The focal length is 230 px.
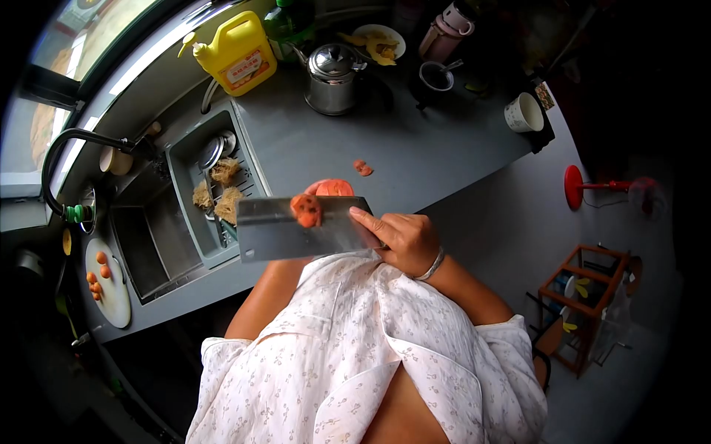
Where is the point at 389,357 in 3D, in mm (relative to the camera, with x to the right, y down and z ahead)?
(41, 131, 184)

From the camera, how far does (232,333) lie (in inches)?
12.51

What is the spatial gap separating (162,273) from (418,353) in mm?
902

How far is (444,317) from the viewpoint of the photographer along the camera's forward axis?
0.231 meters

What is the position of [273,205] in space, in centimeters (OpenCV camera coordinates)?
(-9.0, -1.7, 27.6)

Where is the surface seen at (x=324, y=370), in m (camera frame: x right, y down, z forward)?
(-0.019, 0.134, 0.169)

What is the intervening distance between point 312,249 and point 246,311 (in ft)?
0.605

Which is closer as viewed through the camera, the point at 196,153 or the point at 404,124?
the point at 404,124

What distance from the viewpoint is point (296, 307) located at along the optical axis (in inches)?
9.33

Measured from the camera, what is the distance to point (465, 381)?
14.3 centimetres

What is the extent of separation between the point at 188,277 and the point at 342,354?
0.556 m

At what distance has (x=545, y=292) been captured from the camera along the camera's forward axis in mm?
1420

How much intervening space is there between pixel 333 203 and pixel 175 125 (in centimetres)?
60.7

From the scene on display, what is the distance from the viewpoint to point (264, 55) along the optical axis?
1.295ft

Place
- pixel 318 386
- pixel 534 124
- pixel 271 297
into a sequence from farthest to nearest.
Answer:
pixel 534 124 > pixel 271 297 > pixel 318 386

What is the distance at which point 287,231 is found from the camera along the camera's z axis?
262 millimetres

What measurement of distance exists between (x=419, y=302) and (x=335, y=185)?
22.2cm

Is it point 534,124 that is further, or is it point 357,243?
point 534,124

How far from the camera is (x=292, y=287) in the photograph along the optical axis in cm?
37.0

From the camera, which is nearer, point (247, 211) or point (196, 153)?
point (247, 211)

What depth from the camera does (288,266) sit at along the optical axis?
37.1 cm

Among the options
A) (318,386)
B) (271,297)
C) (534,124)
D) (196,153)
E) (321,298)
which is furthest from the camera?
(196,153)

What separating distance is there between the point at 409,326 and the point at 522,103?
0.644 meters
